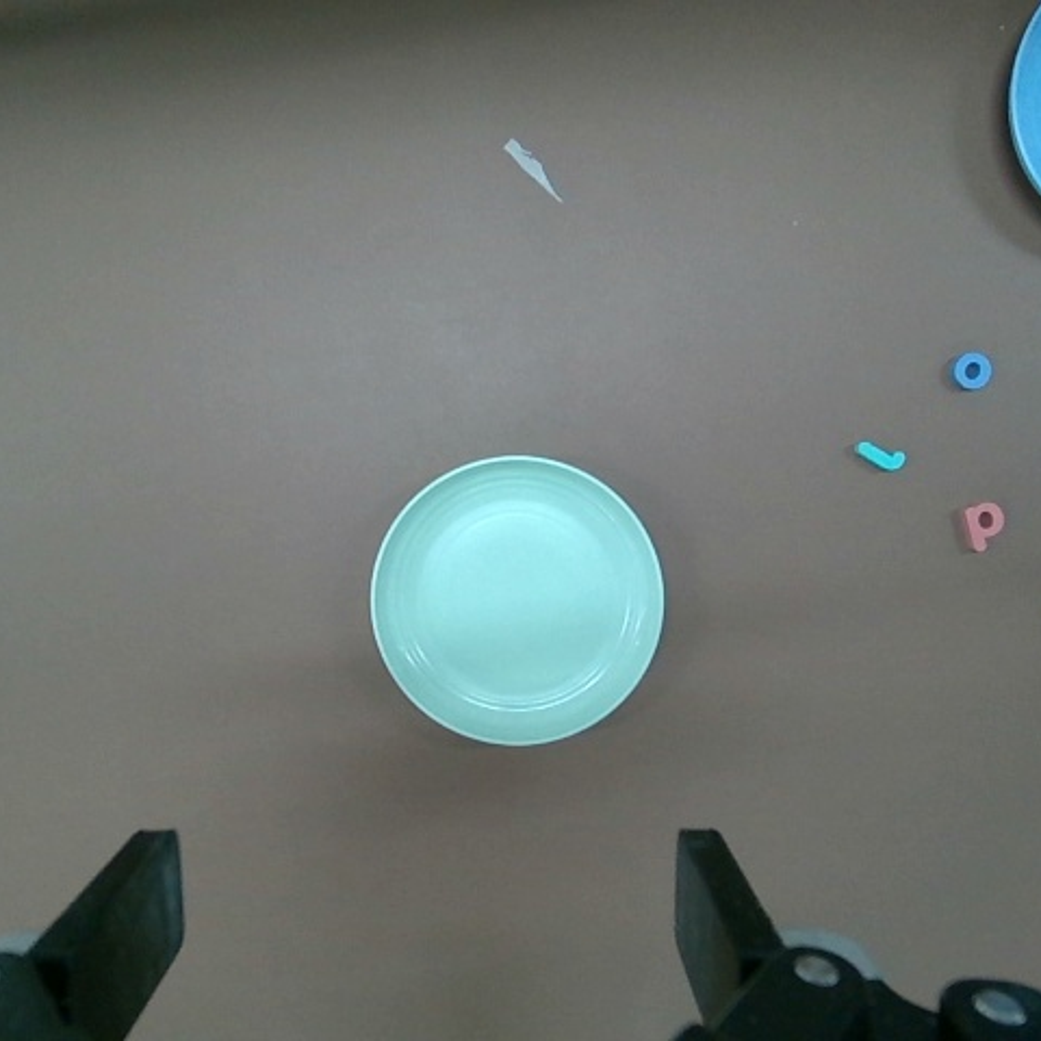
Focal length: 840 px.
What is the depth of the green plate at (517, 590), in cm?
56.6
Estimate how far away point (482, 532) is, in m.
0.586
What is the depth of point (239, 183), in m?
0.572
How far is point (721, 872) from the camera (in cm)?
13.0
